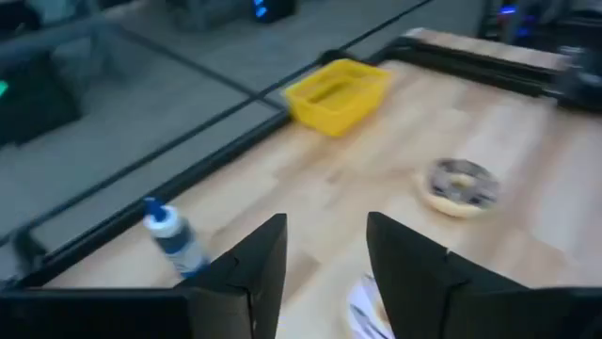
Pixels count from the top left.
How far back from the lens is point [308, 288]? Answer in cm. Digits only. 31.6
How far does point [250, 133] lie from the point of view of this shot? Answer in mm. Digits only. 503
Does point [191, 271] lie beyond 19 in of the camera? No
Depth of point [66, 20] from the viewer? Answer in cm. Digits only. 243.1
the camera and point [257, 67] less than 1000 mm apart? No
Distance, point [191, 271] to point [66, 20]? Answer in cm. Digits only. 307.2
